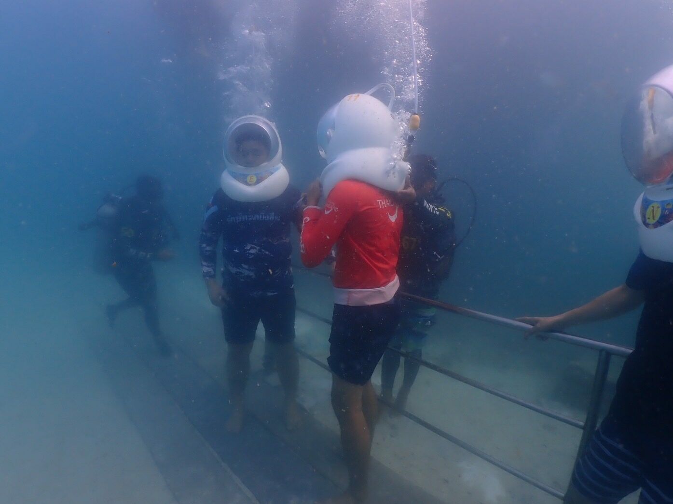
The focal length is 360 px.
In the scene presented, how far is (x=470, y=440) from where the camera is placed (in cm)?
467

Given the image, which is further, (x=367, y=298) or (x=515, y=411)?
(x=515, y=411)

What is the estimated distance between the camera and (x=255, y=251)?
2798 millimetres

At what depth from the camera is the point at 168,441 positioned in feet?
10.6

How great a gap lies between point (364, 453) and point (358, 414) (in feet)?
0.96

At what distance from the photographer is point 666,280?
4.23 ft

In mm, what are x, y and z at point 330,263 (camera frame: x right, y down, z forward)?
(-52, 95, 2912)

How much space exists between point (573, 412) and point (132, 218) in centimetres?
800

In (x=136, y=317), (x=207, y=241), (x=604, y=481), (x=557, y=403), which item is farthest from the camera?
(x=136, y=317)

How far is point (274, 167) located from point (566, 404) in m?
6.81

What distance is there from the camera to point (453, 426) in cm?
492

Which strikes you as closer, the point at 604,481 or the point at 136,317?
the point at 604,481

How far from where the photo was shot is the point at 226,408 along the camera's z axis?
3.43 meters

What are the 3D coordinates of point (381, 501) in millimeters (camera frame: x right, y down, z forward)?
(308, 1707, 2474)

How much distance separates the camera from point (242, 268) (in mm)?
2833

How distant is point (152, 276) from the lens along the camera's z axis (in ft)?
19.4

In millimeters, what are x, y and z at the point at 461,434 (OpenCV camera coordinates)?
(1628, 2390, 4739)

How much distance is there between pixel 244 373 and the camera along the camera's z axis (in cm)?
317

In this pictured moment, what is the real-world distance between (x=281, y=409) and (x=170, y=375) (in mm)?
1614

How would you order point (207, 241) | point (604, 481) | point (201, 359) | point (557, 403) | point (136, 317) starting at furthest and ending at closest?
point (136, 317)
point (557, 403)
point (201, 359)
point (207, 241)
point (604, 481)

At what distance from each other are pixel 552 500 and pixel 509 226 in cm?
4058

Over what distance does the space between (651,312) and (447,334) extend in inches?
344

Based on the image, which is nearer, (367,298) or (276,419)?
(367,298)
